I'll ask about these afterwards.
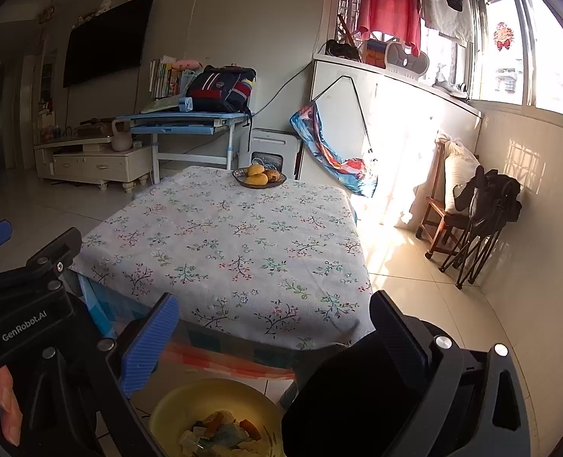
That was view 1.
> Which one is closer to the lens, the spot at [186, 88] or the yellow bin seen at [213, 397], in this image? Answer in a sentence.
I'd say the yellow bin seen at [213, 397].
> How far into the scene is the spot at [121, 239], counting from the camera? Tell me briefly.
Depth: 13.2 inches.
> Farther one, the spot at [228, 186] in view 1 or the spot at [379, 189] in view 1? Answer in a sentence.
The spot at [379, 189] in view 1 is the more distant one.
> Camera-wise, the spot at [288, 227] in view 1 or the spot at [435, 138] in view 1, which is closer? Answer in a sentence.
I'd say the spot at [288, 227] in view 1.
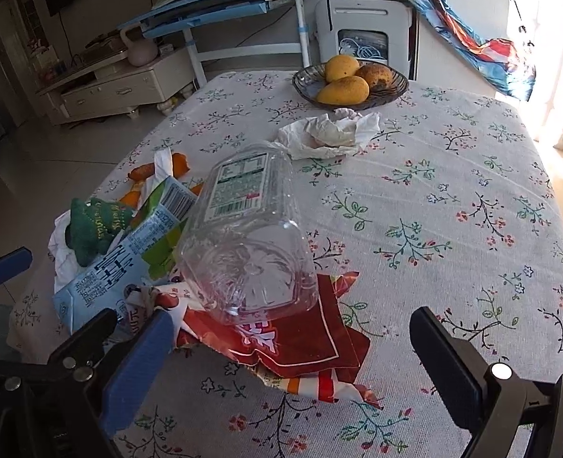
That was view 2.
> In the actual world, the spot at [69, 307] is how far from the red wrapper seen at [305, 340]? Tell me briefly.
roughly 5.7 inches
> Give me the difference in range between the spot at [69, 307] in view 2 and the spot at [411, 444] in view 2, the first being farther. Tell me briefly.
About 1.2 inches.
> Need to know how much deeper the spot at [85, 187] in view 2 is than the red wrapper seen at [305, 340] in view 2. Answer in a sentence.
The spot at [85, 187] in view 2 sits 39.7 inches further back.
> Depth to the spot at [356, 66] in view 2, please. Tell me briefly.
13.5 inches or so.
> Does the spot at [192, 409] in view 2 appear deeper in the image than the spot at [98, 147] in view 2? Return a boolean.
false
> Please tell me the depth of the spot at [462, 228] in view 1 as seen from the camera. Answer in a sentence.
The spot at [462, 228] in view 1 sits about 43.0 inches away.
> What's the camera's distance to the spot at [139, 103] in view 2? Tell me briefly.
53.5 inches from the camera.
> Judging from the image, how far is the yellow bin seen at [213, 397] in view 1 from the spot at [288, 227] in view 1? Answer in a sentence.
The distance is about 14.4 inches.
